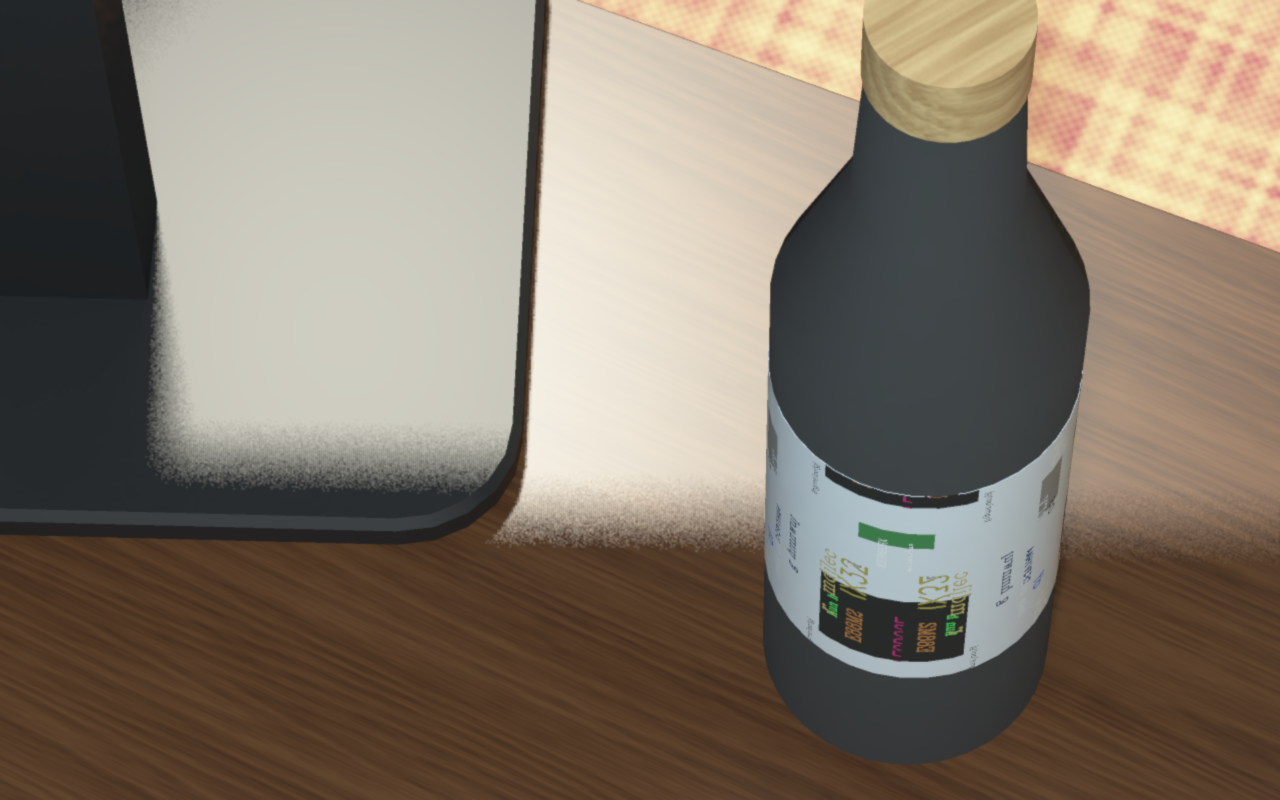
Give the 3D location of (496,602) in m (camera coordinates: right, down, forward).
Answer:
(-0.030, 0.043, 1.068)

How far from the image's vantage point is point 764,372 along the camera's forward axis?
43.14 inches

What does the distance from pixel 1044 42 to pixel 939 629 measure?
192 millimetres

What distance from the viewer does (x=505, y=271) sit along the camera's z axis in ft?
3.600

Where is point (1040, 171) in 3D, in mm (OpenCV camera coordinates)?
(89, -51, 1121)

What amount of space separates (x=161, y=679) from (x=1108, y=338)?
218 mm

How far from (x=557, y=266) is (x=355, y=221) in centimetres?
4.6

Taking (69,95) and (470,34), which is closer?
(69,95)

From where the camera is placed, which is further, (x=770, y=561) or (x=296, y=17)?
(x=296, y=17)

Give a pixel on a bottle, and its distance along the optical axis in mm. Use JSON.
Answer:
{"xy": [922, 400], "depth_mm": 923}

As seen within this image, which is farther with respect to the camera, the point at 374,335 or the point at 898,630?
the point at 374,335

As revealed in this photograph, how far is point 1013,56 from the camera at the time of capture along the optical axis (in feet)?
2.817

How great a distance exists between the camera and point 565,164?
3.685 feet

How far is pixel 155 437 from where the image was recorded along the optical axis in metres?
1.078

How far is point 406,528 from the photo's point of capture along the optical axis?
1068 mm

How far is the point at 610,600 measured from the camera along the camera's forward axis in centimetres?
106.8

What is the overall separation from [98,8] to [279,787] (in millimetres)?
167

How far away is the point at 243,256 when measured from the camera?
1100mm
